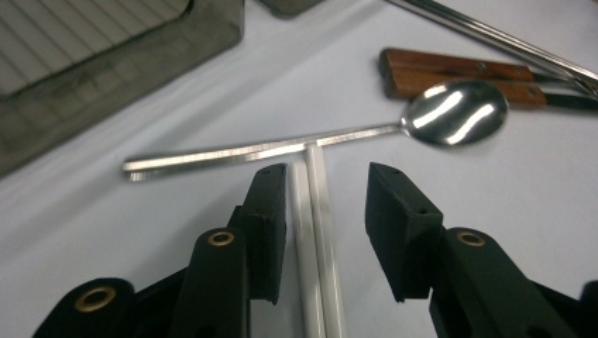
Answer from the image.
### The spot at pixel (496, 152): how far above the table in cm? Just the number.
0.0

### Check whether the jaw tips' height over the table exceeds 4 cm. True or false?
false

